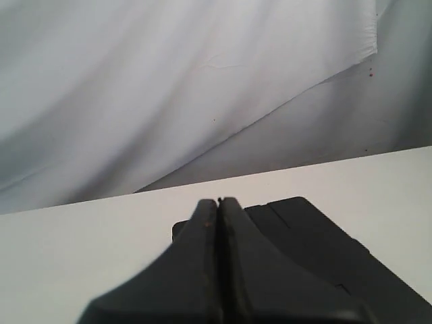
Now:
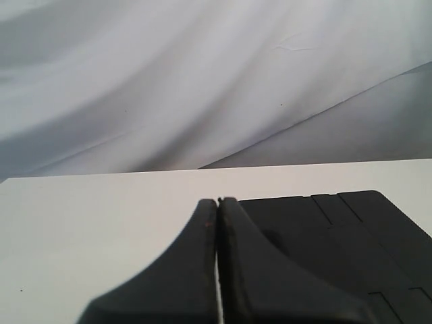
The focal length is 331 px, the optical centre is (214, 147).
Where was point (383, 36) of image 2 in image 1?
[298, 51]
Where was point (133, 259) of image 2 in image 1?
[70, 299]
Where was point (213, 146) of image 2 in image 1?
[152, 166]
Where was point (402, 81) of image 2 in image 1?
[319, 90]
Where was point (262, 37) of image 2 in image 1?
[189, 57]
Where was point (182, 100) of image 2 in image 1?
[114, 123]
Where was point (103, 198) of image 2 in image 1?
[33, 237]
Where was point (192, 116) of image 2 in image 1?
[126, 138]
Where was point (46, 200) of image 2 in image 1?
out of view
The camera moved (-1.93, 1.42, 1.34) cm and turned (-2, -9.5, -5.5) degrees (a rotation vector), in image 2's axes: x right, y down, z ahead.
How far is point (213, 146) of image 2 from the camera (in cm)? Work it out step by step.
Match in image 1: (152, 166)
Lens distortion: small
Corrected for the turn = (152, 166) rotated by (2, 9.5, 5.5) degrees = (207, 151)
Shift in x = 207 - 213 = -6 px, too small to triangulate
Depth by eye ≈ 95.8 cm
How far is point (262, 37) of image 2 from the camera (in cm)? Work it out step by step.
Match in image 1: (189, 57)
Lens distortion: small
Corrected for the turn = (189, 57) rotated by (2, 9.5, 5.5) degrees = (253, 45)
Shift in x = 253 - 262 = -9 px, too small to triangulate
Depth by eye ≈ 85.5 cm
